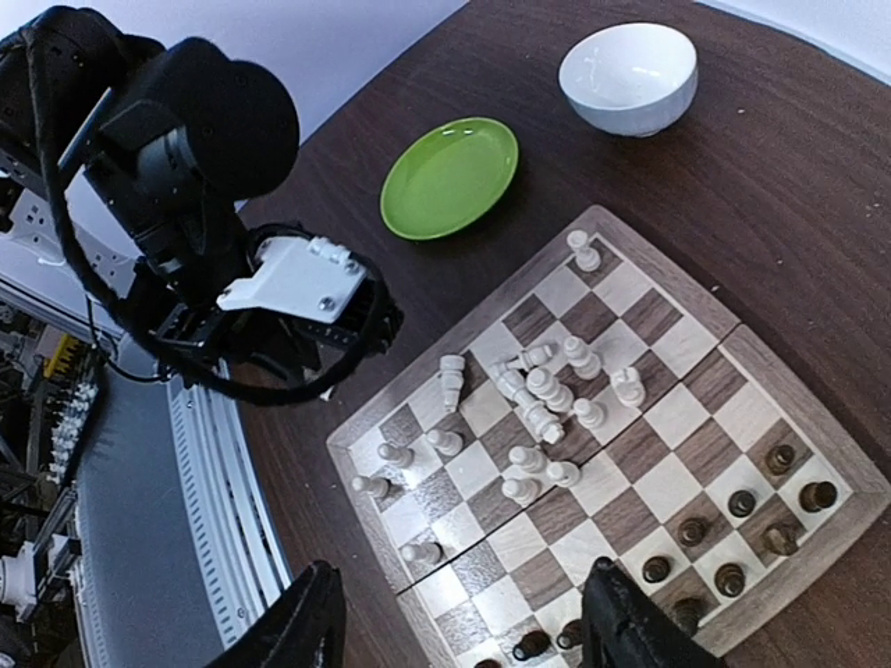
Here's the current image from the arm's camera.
1. How far is the white rook at 443,441 from where the fingertips are in inches? Just the number.
8.2
2. The gripper tips — how far from the round green plate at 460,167 in inches? Just the number.
16.4
3. As seen by the hand camera, should the hand move up or down to line up on the white bowl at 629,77?
up
4. I want to know the distance between the gripper fingertips and the chequered wooden board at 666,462. (in inches) Just the number.
7.7
5. Tell me whether the white bowl sits left of the fingers. Return a boolean.
false
6. If the gripper were to line up with the white pawn at 400,458, would it shift left or right?
left
